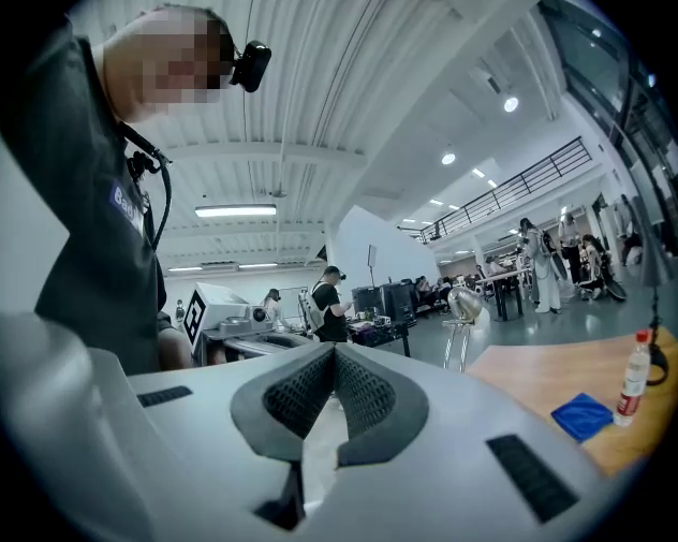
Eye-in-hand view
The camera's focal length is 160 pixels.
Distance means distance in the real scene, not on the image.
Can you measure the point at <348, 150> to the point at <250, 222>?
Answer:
2.36 m
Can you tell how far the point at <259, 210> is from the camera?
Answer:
2.11 m
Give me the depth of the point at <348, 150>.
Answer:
1.74 m
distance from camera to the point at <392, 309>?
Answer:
3.42 m
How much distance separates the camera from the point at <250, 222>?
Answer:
3.02 m
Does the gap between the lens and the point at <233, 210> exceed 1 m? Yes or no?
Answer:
yes
